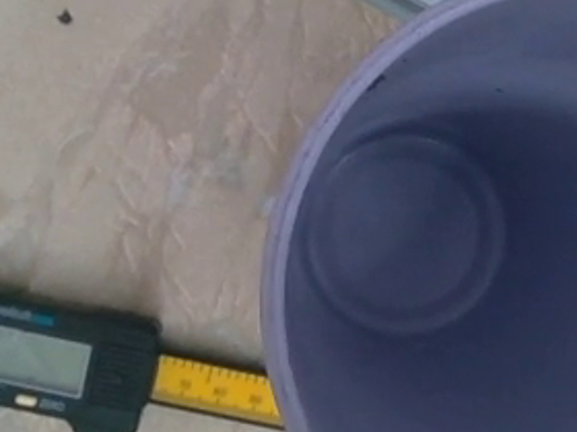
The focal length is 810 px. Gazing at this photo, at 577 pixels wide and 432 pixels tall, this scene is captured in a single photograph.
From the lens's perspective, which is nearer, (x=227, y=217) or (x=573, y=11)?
(x=573, y=11)

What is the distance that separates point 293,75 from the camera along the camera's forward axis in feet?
0.750

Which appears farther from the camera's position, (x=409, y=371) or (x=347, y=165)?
(x=347, y=165)

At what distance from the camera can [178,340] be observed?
0.229 m

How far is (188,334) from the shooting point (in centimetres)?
22.9

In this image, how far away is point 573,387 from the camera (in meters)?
0.166

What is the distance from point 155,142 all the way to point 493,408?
4.52 inches

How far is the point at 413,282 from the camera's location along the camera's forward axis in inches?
9.17

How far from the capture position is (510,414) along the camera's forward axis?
6.61 inches

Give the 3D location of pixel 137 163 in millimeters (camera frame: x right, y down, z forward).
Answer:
(-42, -15, 227)

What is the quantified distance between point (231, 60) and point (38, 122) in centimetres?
5.7

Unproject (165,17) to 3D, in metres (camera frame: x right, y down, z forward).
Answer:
(-0.034, -0.056, 0.226)

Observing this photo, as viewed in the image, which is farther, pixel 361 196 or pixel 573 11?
pixel 361 196

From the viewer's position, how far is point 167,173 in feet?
0.747

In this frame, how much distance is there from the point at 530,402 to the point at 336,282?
7.4cm

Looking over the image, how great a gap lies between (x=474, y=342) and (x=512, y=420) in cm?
5.0

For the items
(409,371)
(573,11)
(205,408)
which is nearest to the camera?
(573,11)

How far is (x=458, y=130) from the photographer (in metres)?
0.214

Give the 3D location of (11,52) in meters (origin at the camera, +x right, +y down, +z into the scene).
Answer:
(-0.077, -0.046, 0.224)

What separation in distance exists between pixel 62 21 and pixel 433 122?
0.347 ft

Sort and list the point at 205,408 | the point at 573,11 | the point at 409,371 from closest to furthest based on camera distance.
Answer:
the point at 573,11
the point at 409,371
the point at 205,408

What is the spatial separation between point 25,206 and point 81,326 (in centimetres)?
3.9

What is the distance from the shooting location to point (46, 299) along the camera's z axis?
0.226 m
